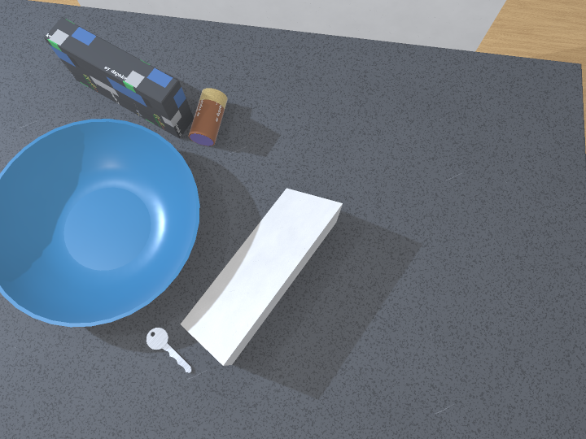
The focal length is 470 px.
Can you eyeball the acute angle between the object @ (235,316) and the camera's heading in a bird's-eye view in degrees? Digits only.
35

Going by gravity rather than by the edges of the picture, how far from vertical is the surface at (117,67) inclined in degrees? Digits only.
90

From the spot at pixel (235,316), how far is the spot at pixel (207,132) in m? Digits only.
0.177

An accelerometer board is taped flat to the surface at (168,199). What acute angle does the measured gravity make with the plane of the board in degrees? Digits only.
56

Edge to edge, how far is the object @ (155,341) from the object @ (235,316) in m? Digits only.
0.013

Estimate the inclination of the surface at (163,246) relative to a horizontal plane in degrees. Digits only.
32

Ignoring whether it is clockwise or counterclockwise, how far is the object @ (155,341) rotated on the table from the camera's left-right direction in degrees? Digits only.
33

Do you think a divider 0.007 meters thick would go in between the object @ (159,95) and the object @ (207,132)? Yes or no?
no

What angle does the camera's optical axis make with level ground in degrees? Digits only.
74

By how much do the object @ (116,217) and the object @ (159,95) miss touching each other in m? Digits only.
0.018

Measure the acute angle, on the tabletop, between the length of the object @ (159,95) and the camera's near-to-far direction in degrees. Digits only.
60

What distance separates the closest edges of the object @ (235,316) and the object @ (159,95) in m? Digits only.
0.117

